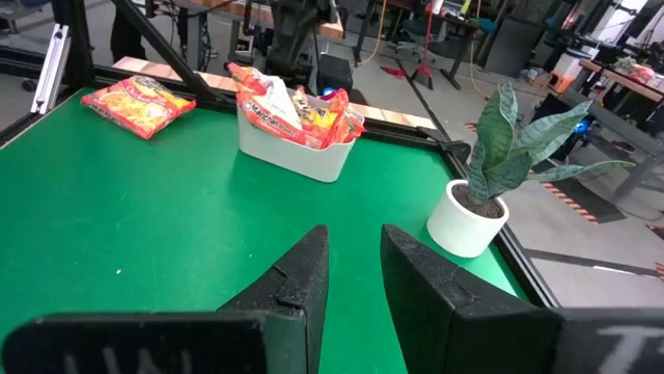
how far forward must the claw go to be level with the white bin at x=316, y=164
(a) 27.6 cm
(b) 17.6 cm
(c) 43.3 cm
c
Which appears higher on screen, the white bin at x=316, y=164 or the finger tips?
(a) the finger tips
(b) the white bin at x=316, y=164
b
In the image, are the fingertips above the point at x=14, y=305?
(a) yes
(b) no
a
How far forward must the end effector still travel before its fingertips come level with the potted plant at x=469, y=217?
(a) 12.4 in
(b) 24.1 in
a
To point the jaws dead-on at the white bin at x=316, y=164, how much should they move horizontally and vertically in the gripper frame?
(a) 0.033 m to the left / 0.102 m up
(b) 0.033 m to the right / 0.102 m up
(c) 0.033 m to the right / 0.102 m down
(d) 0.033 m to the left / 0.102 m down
d
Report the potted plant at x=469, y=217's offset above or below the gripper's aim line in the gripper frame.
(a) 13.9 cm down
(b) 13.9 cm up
a
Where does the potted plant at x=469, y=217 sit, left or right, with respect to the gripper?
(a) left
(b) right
b
